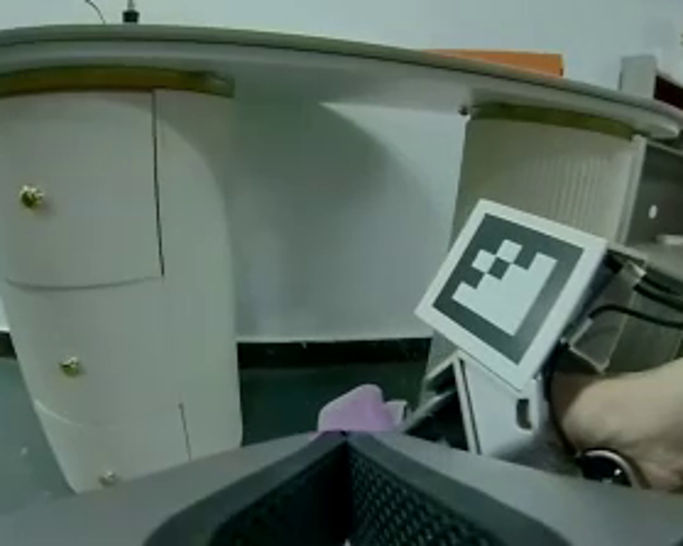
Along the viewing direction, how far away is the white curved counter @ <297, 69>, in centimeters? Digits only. 36.3
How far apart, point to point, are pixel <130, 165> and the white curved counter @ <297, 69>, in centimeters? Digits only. 21.5
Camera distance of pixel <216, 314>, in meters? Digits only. 0.564
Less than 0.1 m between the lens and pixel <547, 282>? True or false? false
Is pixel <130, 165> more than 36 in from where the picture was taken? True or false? false
